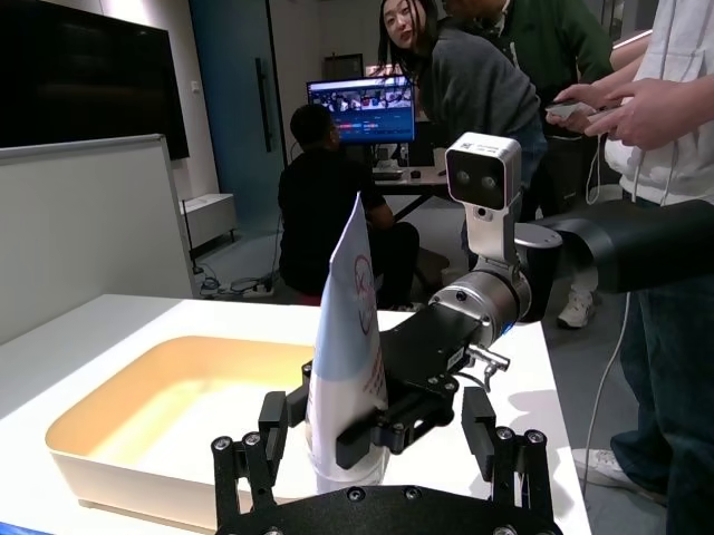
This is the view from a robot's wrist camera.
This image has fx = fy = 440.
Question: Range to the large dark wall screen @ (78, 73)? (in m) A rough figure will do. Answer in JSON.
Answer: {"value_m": 2.5}

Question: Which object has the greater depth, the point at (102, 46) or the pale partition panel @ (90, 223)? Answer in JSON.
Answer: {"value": "point at (102, 46)"}

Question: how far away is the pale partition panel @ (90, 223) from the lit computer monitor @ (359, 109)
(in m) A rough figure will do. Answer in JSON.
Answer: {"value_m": 1.7}

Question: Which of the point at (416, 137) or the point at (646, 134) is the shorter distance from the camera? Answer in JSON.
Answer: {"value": "point at (646, 134)"}

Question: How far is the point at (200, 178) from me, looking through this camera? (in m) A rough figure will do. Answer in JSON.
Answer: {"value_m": 3.8}

